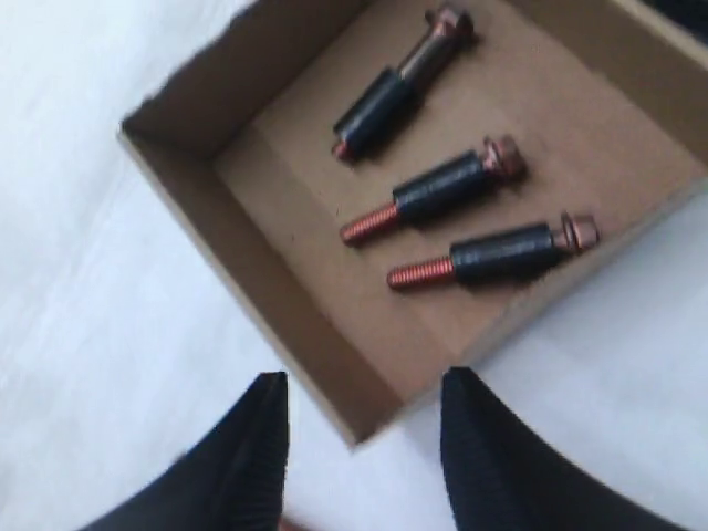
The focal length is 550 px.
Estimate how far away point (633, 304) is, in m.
0.185
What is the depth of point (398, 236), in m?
0.213
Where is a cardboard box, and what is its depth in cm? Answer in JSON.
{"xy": [595, 83], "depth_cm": 19.9}
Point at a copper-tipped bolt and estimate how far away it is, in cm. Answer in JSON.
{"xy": [470, 176], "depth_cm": 19.4}
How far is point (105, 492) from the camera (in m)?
0.245
